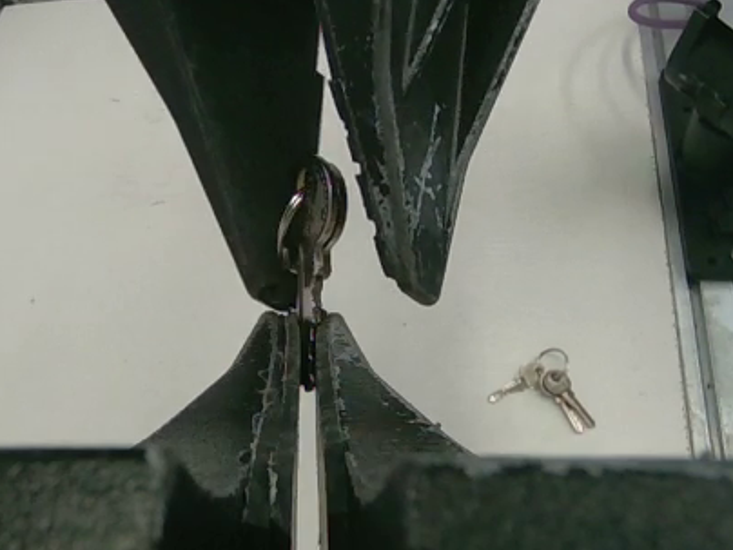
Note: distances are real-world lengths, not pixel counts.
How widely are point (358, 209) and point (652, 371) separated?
24.9cm

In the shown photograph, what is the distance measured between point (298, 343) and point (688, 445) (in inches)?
16.29

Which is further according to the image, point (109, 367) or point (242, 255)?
point (109, 367)

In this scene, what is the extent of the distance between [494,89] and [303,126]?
3.9 cm

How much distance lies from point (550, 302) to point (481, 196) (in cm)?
10.5

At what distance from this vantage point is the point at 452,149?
0.14 metres

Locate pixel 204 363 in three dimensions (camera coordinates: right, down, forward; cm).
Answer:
(-12.5, 6.8, 54.1)

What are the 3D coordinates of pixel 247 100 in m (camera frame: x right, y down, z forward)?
(-0.022, -0.033, 0.131)

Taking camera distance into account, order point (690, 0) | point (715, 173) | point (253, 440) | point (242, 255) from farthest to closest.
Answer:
point (690, 0) > point (715, 173) > point (242, 255) > point (253, 440)

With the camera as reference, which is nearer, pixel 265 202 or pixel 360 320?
pixel 265 202

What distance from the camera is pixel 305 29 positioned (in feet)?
0.47

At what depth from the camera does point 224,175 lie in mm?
127

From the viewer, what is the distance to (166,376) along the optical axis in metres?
0.54

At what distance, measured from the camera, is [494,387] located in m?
0.50

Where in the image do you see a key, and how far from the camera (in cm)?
[309, 235], 14.2 cm

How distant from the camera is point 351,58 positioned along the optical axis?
11.0cm

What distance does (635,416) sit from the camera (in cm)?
47.7

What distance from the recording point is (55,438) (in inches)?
20.80
